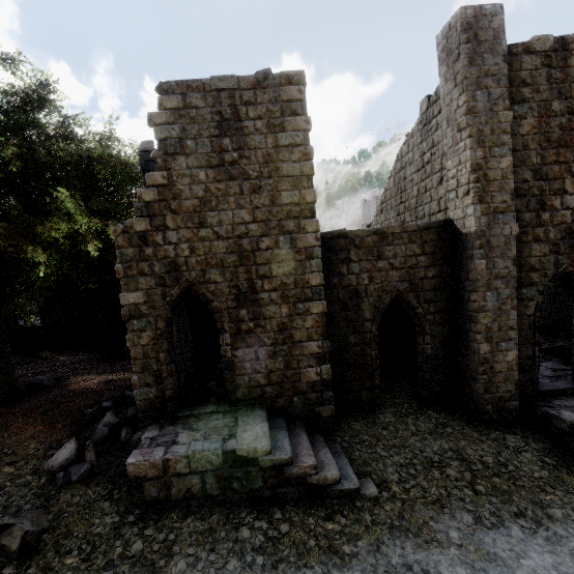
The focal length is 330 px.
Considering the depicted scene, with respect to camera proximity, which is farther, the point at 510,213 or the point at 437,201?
the point at 437,201

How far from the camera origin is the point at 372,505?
26.0 ft

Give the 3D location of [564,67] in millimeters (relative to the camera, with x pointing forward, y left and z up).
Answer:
(10977, -8462, 6693)

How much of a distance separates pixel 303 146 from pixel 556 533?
444 inches

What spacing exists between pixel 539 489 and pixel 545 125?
10568 mm

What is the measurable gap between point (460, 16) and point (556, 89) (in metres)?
3.80

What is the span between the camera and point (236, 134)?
975 centimetres

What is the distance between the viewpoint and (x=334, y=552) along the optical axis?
6763 mm

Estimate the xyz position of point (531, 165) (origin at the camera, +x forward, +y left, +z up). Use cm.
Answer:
(1104, -763, 380)

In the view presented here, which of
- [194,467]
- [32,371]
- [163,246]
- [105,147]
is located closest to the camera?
[194,467]

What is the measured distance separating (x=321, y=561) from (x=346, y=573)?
0.51 m

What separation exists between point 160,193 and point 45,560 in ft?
29.7

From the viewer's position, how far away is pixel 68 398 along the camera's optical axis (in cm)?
1198

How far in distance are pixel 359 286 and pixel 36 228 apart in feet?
33.6

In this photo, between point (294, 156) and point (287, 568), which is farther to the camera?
point (294, 156)

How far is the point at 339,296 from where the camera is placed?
451 inches

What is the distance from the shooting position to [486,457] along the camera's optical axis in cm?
950

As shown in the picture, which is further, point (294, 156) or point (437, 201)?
point (437, 201)

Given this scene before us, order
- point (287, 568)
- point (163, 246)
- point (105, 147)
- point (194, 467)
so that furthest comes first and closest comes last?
1. point (105, 147)
2. point (163, 246)
3. point (194, 467)
4. point (287, 568)

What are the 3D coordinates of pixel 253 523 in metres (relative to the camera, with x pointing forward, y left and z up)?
(7.33, 0.79, -5.44)

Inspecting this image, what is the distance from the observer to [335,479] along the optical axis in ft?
26.4

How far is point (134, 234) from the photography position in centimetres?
952

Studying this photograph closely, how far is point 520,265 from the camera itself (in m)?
11.2
